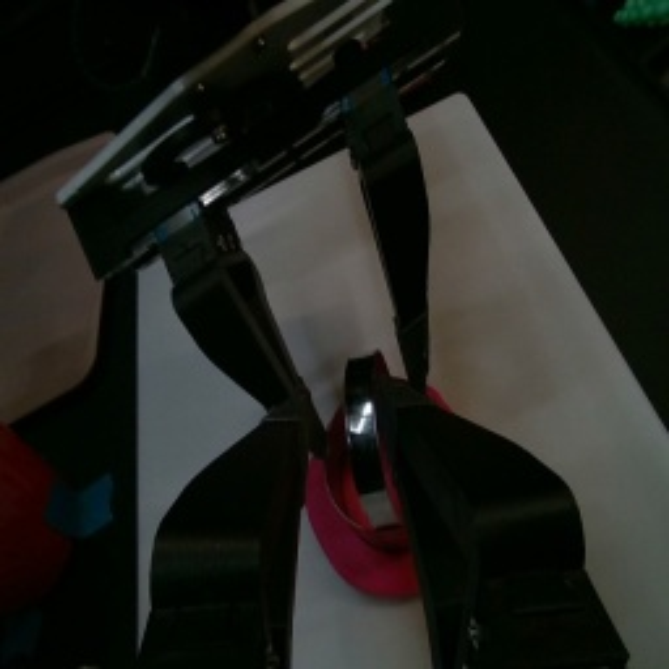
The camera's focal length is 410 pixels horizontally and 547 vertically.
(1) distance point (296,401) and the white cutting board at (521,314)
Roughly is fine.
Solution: 0.15 m
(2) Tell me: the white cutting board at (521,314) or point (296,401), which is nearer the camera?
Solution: point (296,401)
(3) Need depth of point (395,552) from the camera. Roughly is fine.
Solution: 0.18 m
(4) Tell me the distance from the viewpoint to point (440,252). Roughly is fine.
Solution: 0.25 m
